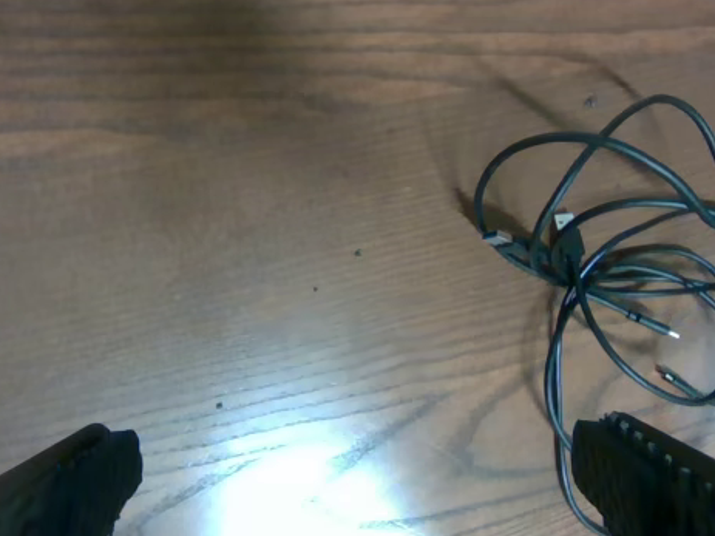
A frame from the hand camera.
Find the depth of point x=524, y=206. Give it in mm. 324 mm.
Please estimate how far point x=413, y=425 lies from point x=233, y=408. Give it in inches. 4 in.
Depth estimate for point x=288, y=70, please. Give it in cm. 29 cm.
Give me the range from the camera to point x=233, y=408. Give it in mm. 278 mm.
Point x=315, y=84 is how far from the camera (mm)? 290 mm.
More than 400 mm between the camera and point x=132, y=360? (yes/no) No.
